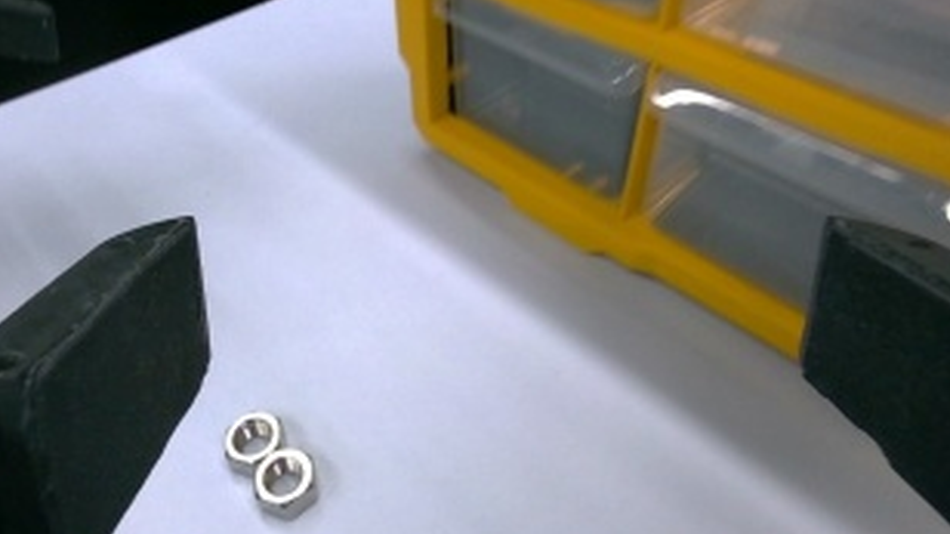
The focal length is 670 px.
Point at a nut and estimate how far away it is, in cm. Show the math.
Pixel: (282, 473)
Endpoints: (285, 449), (285, 517)
Size in pixels = 517 - 449 = 68 px
Physical size: about 2.3 cm
Depth = focal length * physical size / size in pixels = 670 * 2.3 / 68 = 22.7 cm
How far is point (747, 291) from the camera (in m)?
0.275
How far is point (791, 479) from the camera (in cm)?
24.0
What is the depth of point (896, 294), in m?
0.078
